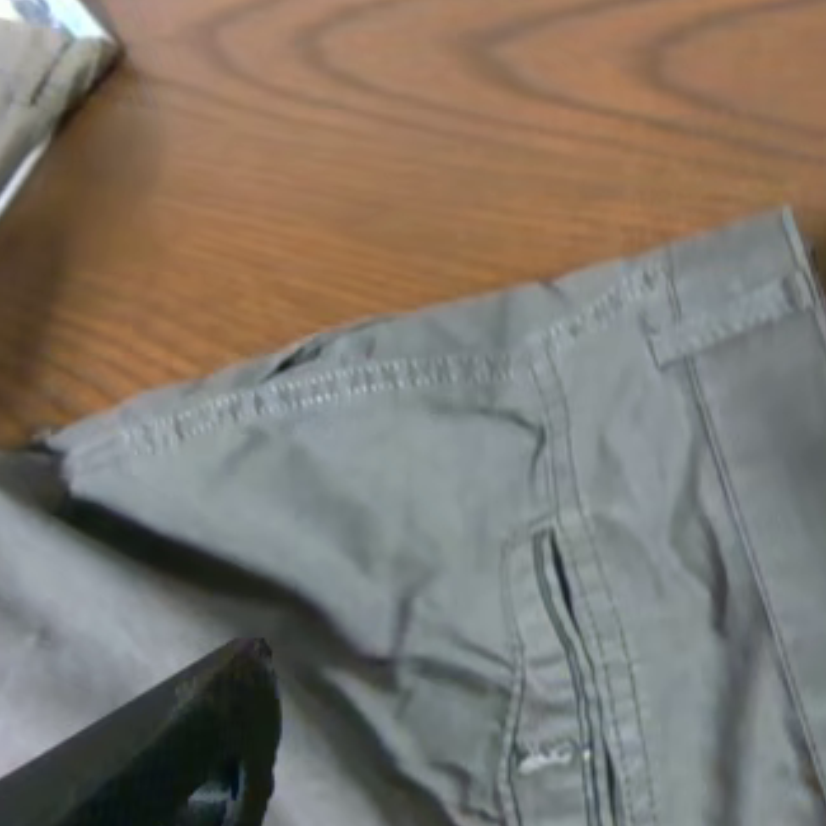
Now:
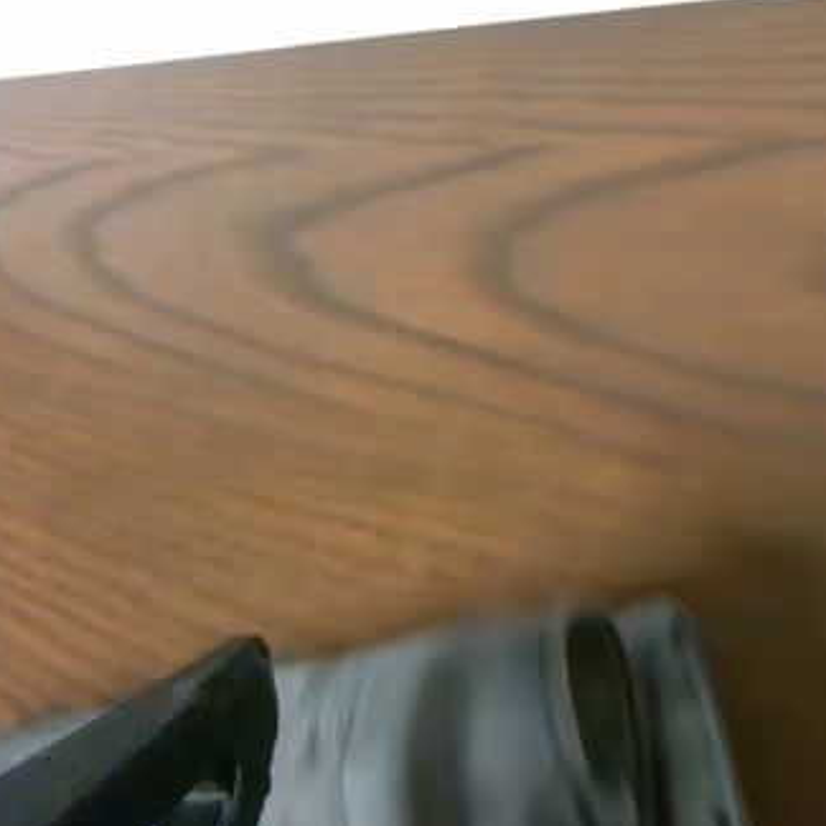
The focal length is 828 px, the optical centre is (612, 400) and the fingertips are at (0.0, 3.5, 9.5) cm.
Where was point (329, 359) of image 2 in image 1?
[536, 126]
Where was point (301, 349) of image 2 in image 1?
[513, 120]
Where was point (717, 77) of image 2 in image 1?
out of view
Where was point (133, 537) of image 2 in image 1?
[413, 237]
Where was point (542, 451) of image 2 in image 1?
[694, 174]
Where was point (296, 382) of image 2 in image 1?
[514, 141]
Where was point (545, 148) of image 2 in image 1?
out of view
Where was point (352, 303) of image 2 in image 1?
[547, 91]
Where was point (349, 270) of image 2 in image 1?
[542, 70]
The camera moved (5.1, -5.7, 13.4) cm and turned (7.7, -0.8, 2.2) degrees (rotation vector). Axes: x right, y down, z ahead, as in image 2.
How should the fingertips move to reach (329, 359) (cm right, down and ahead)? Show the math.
In image 1: (536, 126)
Lens distortion: small
With the camera's turn undone = (536, 126) rotated by (-7.7, 0.8, -2.2) degrees = (542, 248)
Disparity in x = 542 − 329 = 213 px
Pixels from centre = 542 − 612 = -70 px
Depth = (focal length × move right − pixels from centre × move ahead) ÷ disparity = (828 × 5.1 − (-70) × 13.4) ÷ 213 = (4222.8 − (-938)) ÷ 213 = 5160.8 ÷ 213 = 24.2 cm
Right of the camera = (x − centre x) × depth ÷ focal length = (329 − 612) × 24.2 ÷ 828 = -8.3 cm
Down from the camera = (y − centre y) × depth ÷ focal length = (359 − 400) × 24.2 ÷ 828 = -1.2 cm
From the fingertips = (right, down, depth) − fingertips = (-8.3, -1.2, 24.2) − (0.0, 3.5, 9.5) = (-8.3, -4.7, 14.7) cm
Between the fingers? no
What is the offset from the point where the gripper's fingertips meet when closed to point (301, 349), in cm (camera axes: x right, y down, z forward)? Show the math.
In image 1: (513, 120)
Lens distortion: small
With the camera's turn undone = (513, 120) rotated by (-7.7, 0.8, -2.2) degrees = (520, 243)
Disparity in x = 520 − 301 = 219 px
Pixels from centre = 520 − 612 = -92 px
Depth = (focal length × move right − pixels from centre × move ahead) ÷ disparity = (828 × 5.1 − (-92) × 13.4) ÷ 219 = (4222.8 − (-1232.8)) ÷ 219 = 5455.6 ÷ 219 = 24.9 cm
Right of the camera = (x − centre x) × depth ÷ focal length = (301 − 612) × 24.9 ÷ 828 = -9.4 cm
Down from the camera = (y − centre y) × depth ÷ focal length = (349 − 400) × 24.9 ÷ 828 = -1.5 cm
From the fingertips = (right, down, depth) − fingertips = (-9.4, -1.5, 24.9) − (0.0, 3.5, 9.5) = (-9.4, -5.0, 15.4) cm
Between the fingers? no
